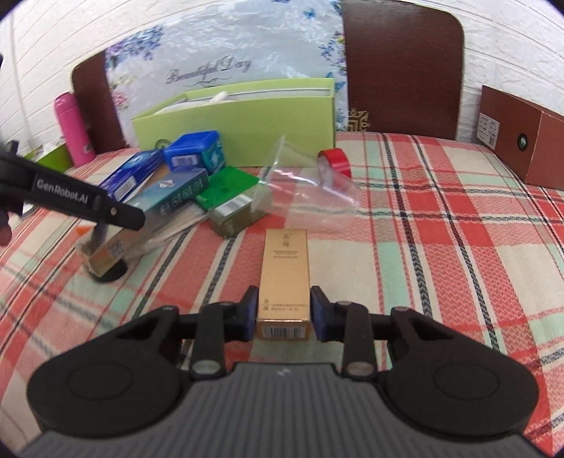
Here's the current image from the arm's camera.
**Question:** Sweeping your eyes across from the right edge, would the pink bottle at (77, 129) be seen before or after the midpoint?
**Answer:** after

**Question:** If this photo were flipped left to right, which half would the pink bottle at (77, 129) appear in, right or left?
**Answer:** right

